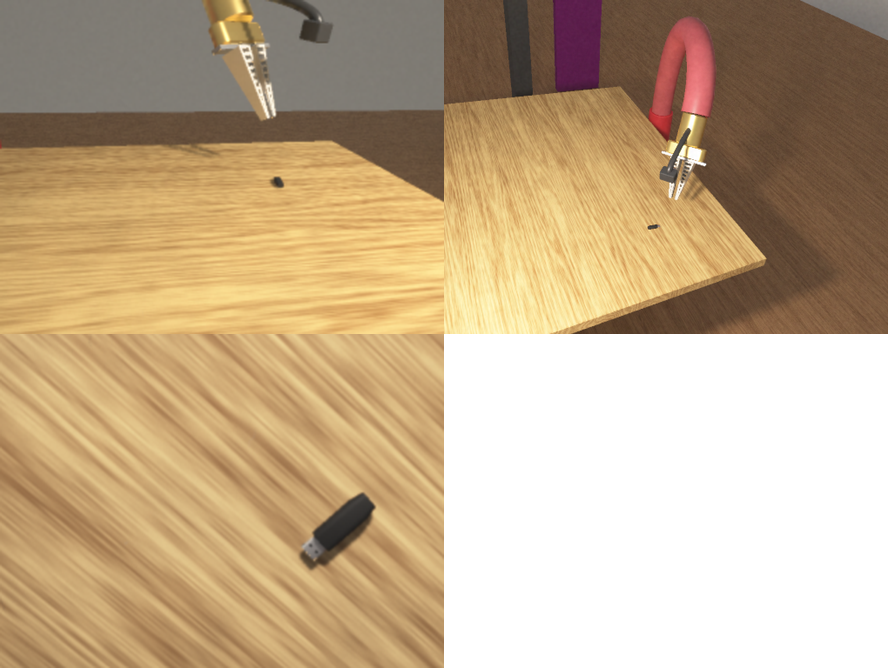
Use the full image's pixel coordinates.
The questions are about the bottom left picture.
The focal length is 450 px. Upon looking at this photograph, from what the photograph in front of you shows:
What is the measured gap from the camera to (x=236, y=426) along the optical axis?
0.615ft

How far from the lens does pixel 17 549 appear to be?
0.665 feet

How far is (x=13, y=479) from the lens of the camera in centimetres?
20.1

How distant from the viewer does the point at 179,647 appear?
196 mm

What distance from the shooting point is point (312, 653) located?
0.617 ft

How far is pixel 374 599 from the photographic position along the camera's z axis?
0.183m

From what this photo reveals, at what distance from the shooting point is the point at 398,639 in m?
0.183

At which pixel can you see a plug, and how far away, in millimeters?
[339, 525], 176 millimeters
